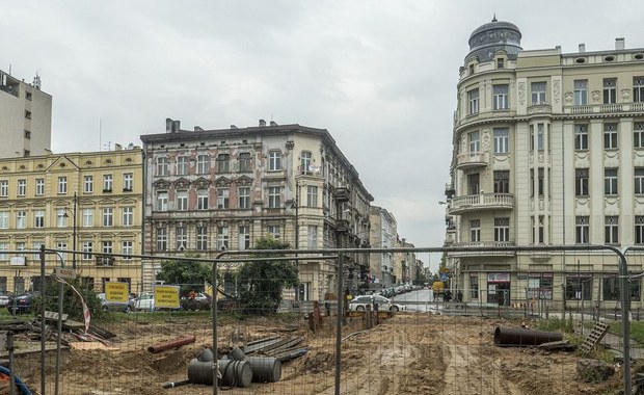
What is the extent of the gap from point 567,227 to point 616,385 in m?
34.3

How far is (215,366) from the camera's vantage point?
9.24 metres

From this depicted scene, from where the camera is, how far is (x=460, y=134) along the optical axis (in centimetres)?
4828

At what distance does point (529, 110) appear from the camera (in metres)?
44.8

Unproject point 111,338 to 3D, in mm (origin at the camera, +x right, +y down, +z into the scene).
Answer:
(-6233, 4171, 18781)

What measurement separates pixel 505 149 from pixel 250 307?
124 ft

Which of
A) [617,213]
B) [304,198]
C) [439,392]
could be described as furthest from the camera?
[304,198]

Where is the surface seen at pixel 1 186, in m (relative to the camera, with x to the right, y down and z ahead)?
(-30.26, -1.03, 59.84)

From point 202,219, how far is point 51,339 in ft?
127

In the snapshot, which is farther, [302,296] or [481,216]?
[481,216]

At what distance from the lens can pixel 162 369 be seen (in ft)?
53.8

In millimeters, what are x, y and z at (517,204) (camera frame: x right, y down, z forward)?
(13824, 477, 44750)

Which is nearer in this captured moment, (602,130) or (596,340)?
(596,340)

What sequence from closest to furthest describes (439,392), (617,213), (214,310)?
(214,310) < (439,392) < (617,213)

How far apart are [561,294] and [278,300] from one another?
469 centimetres

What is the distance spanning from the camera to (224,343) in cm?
1691

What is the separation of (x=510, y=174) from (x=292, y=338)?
99.2 feet

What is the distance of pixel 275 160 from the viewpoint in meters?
54.0

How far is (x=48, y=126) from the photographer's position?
78500 millimetres

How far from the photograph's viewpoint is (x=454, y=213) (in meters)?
46.4

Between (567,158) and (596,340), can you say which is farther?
(567,158)

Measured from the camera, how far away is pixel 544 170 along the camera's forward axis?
146 feet

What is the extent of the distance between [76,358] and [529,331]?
1108 centimetres
